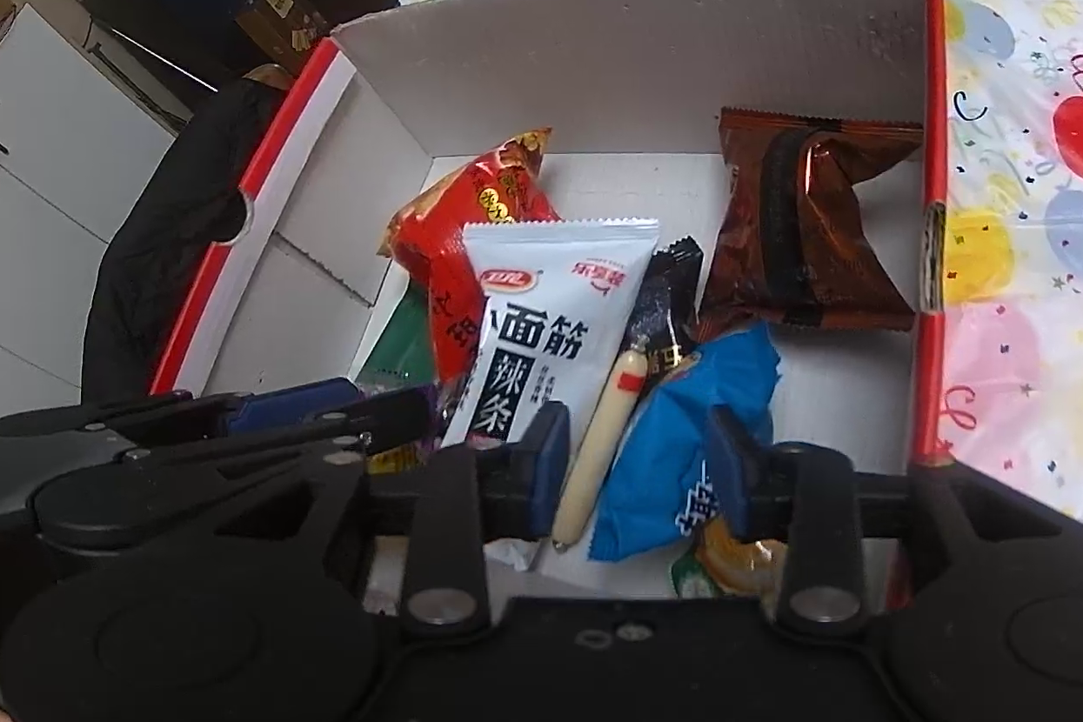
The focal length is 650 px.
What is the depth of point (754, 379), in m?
0.184
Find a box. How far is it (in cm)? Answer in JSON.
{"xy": [628, 58], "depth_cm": 26.1}
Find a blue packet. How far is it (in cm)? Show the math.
Location: (657, 494)
Opposite edges: (599, 560), (770, 340)
Size in the image = √((770 - 599)² + (560 - 340)²) = 279 px
Actual size ≈ 8.6 cm
Distance = focal length · actual size / size in the image = 650 · 8.6 / 279 = 20.0 cm
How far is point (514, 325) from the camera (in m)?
0.207
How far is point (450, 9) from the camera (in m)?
0.258
